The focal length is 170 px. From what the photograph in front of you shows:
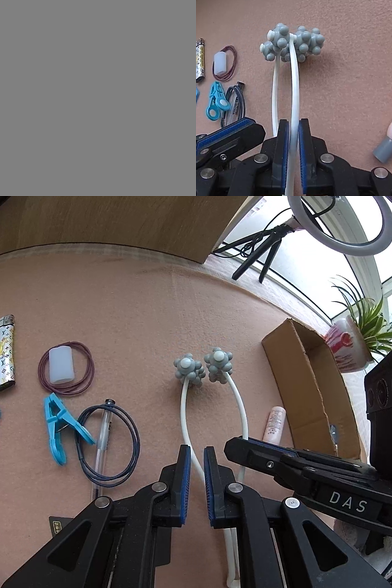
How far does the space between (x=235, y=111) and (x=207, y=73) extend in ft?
0.323

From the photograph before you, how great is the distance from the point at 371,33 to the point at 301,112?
97 mm

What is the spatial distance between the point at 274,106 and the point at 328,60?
0.066 meters

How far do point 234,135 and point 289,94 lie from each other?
7.1 centimetres

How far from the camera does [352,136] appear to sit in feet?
0.444

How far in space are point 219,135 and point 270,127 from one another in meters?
0.059

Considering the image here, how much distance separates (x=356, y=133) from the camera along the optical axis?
0.134 metres

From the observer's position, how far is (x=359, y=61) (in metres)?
0.140

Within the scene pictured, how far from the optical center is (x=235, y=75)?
211 millimetres

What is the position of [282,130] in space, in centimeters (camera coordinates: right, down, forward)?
(-0.7, 2.0, 10.5)

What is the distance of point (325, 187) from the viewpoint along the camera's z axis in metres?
0.069

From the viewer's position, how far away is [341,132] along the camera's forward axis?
140 millimetres

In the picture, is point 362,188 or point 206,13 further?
point 206,13

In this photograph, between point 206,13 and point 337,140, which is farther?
point 206,13

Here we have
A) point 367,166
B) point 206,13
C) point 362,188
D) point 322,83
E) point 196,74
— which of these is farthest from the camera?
point 206,13

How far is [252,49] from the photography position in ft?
0.669

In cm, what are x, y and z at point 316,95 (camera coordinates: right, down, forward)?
(2.1, -0.2, 15.5)

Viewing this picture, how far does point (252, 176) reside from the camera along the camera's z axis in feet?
0.228

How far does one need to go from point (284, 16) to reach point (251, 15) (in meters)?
0.059

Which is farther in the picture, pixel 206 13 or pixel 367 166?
pixel 206 13

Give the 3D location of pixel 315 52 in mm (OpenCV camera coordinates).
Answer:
(18, -38, 144)

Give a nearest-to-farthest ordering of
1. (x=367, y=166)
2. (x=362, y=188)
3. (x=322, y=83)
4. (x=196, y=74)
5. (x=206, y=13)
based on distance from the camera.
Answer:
(x=362, y=188), (x=367, y=166), (x=322, y=83), (x=196, y=74), (x=206, y=13)

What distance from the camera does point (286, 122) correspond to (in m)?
0.115
